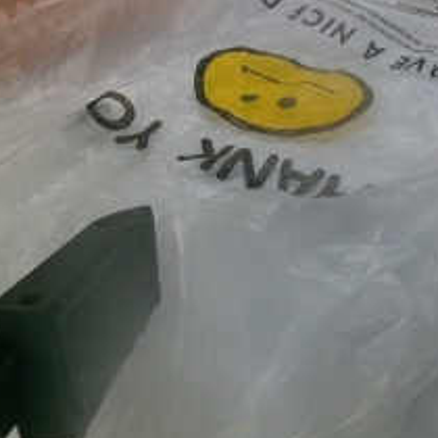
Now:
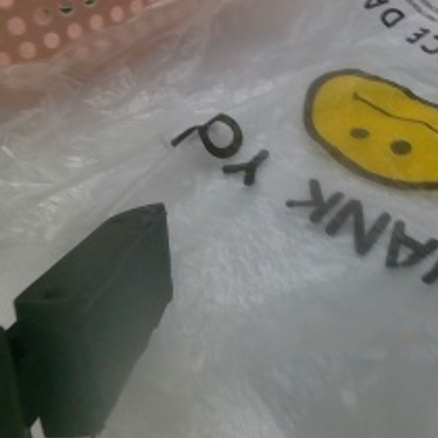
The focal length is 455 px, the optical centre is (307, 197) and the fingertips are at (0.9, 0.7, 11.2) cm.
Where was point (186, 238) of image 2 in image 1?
[76, 198]
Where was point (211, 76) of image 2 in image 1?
[105, 68]
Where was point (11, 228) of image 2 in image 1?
out of view
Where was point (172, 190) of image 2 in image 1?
[63, 162]
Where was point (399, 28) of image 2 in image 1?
[280, 7]
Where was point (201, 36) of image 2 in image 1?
[89, 30]
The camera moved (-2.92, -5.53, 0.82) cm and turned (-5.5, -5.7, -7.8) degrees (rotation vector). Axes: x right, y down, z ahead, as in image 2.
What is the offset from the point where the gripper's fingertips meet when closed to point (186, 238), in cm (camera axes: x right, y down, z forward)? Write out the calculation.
Same point in image 1: (76, 198)
Lens distortion: small
Without the rotation = (76, 198) rotated by (5.5, 5.7, 7.8) degrees = (134, 128)
Shift in y = 128 − 238 = -110 px
Pixels from centre = 128 − 197 = -69 px
Depth = (focal length × move down − pixels from centre × move ahead) ÷ shift = (455 × (-5.53) − (-69) × 0.82) ÷ (-110) = (-2516.15 − (-56.58)) ÷ (-110) = -2459.57 ÷ (-110) = 22.4 cm
Right of the camera = (x − centre x) × depth ÷ focal length = (186 − 307) × 22.4 ÷ 455 = -6.0 cm
Down from the camera = (y − centre y) × depth ÷ focal length = (238 − 197) × 22.4 ÷ 455 = 2.0 cm
From the fingertips = (right, down, depth) − fingertips = (-6.0, 2.0, 22.4) − (0.9, 0.7, 11.2) = (-6.9, 1.3, 11.2) cm
Between the fingers? no
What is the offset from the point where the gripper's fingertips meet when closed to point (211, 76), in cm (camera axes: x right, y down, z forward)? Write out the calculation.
Same point in image 1: (105, 68)
Lens distortion: small
Without the rotation = (105, 68) rotated by (5.5, 5.7, 7.8) degrees = (173, 2)
Shift in y = 2 − 76 = -74 px
Pixels from centre = 2 − 197 = -195 px
Depth = (focal length × move down − pixels from centre × move ahead) ÷ shift = (455 × (-5.53) − (-195) × 0.82) ÷ (-74) = (-2516.15 − (-159.9)) ÷ (-74) = -2356.25 ÷ (-74) = 31.8 cm
Right of the camera = (x − centre x) × depth ÷ focal length = (211 − 307) × 31.8 ÷ 455 = -6.7 cm
Down from the camera = (y − centre y) × depth ÷ focal length = (76 − 197) × 31.8 ÷ 455 = -8.5 cm
From the fingertips = (right, down, depth) − fingertips = (-6.7, -8.5, 31.8) − (0.9, 0.7, 11.2) = (-7.6, -9.2, 20.6) cm
Between the fingers? no
